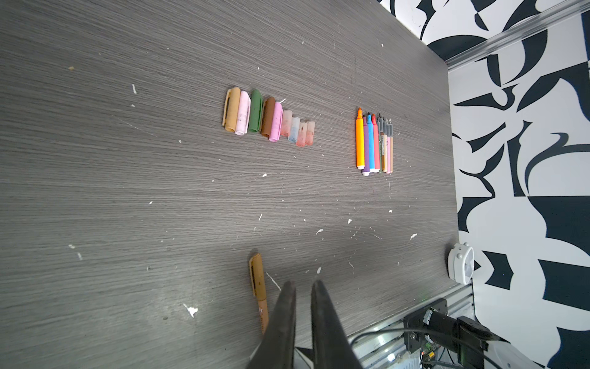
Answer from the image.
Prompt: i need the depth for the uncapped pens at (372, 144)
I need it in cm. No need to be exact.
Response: 44 cm.

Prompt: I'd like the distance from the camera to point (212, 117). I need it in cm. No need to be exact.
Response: 28 cm.

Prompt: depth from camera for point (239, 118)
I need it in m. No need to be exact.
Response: 0.28 m.

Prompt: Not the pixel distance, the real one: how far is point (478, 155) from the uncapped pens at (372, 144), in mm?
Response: 531 mm.

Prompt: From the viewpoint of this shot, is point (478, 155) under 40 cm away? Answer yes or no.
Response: No.

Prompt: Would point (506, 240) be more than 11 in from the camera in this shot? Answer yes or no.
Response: Yes.

